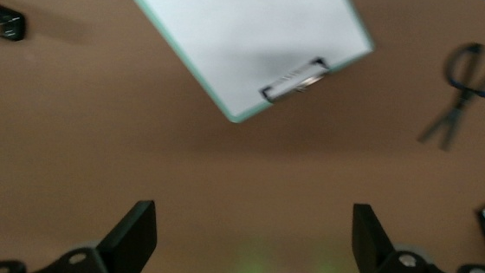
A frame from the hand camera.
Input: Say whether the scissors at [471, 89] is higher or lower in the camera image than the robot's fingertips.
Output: higher
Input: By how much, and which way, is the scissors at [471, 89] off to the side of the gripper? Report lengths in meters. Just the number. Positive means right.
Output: +0.276
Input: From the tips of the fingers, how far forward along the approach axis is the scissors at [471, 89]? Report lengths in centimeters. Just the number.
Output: 29.2
